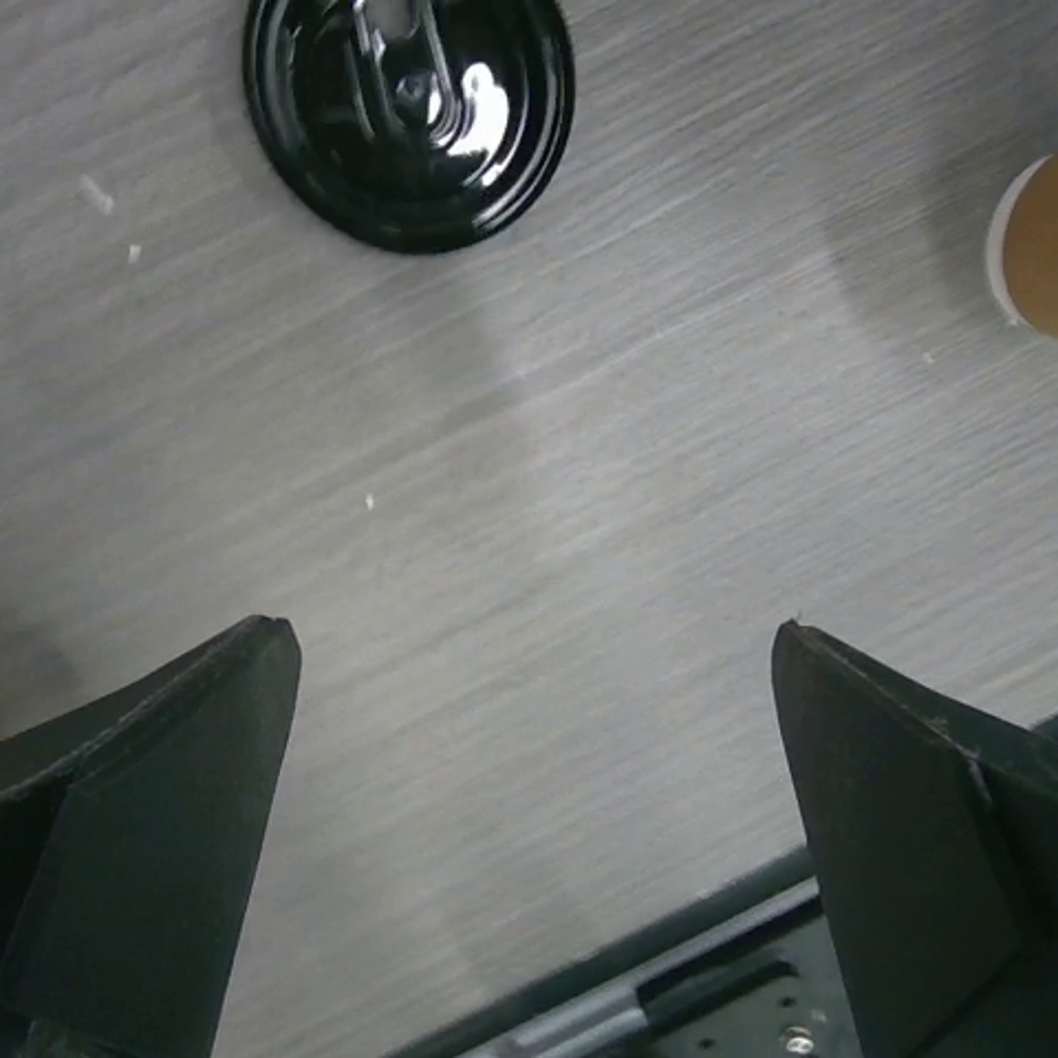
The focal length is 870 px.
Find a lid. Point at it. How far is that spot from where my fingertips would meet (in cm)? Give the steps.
Where the fingertips would meet: at (533, 640), depth ≈ 14.9 cm
Lid: at (411, 120), depth ≈ 24.5 cm
Forward = object depth − fingertip depth = 24.5 − 14.9 = 9.6 cm
Right of the fingertips ≈ -3.7 cm
Down from the fingertips ≈ -13.6 cm
Straight-line distance = √(forward² + right² + down²) = √(9.6² + (-3.7)² + (-13.6)²) = 17.1 cm
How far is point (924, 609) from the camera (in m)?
0.343
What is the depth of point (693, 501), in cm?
31.0
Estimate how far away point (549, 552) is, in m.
0.306
